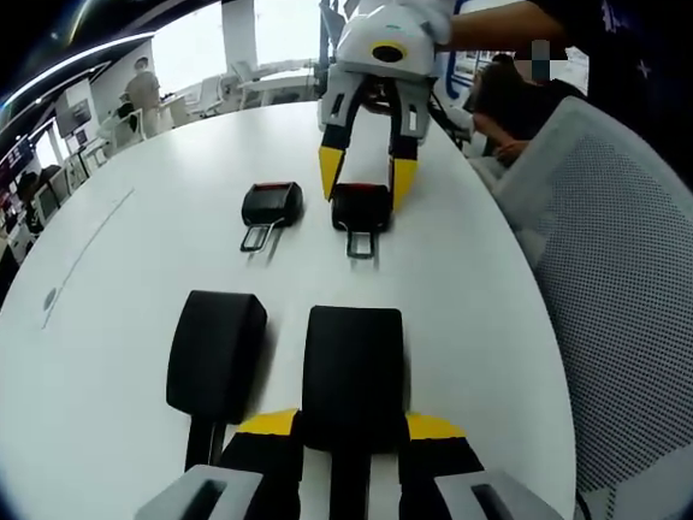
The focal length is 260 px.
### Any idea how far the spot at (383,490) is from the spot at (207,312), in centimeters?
14.3 cm

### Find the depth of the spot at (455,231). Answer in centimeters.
23.1 cm

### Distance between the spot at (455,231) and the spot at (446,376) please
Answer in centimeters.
14.2 cm

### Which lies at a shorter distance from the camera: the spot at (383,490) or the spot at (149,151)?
the spot at (383,490)

